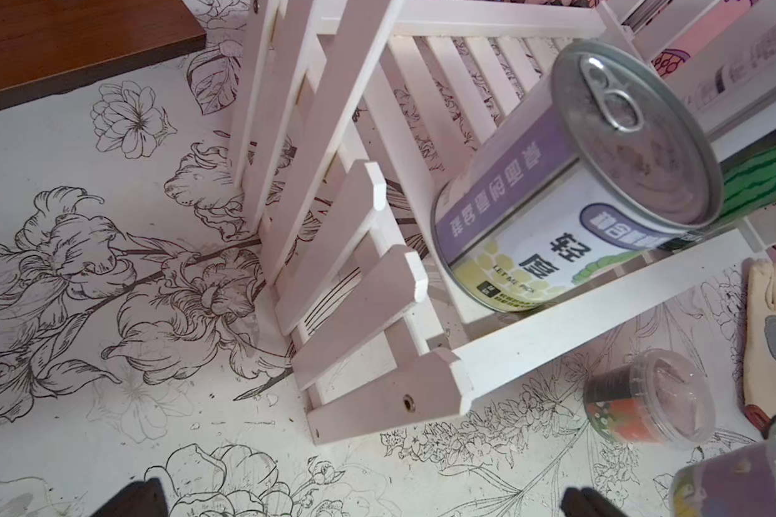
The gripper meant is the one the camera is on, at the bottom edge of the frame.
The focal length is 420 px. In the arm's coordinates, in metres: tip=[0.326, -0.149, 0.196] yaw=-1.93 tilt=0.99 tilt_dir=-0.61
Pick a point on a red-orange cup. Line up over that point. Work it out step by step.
Red-orange cup: at (647, 396)
Where the gripper would land: (255, 502)
Offset right in the picture ≈ 0.268 m
Offset up in the picture ≈ 0.064 m
Picture right, in the arm's axes = (cos(yaw), sin(yaw)) = (cos(-1.93), sin(-1.93)) = (-0.352, -0.936)
Picture up, in the arm's axes = (-sin(yaw), cos(yaw)) = (0.936, -0.352)
Move = offset right × picture right + offset up × picture up = 0.268 × (-0.352, -0.936) + 0.064 × (0.936, -0.352) = (-0.034, -0.273) m
Goal = tip + move = (0.326, -0.149) + (-0.034, -0.273) = (0.292, -0.422) m
Length of the move = √((-0.034)² + (-0.273)²) = 0.275 m
Already lined up (within 0.02 m)? 0.275 ≥ 0.02, so no
